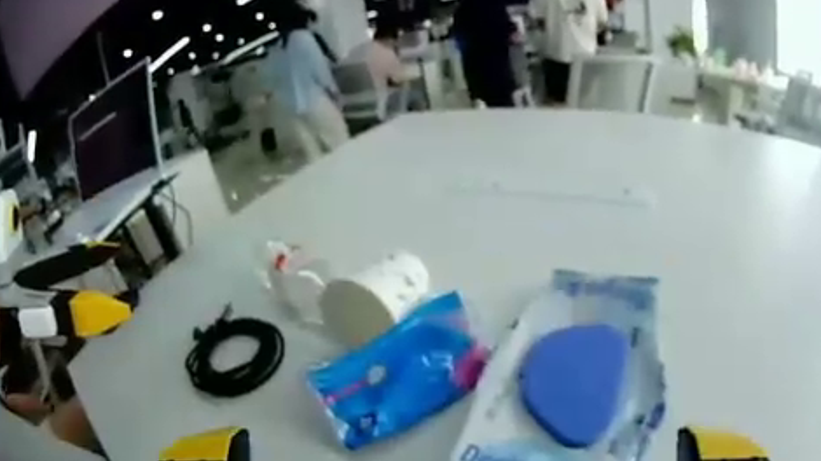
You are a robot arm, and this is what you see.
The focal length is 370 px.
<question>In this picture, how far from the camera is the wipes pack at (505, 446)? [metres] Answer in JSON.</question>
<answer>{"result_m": 0.205}</answer>
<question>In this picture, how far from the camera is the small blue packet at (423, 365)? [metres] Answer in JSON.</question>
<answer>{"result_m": 0.259}</answer>
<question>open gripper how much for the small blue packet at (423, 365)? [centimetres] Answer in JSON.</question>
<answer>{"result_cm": 6.5}</answer>
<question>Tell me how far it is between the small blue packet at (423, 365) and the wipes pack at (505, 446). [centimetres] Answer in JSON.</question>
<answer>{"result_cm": 8.5}</answer>
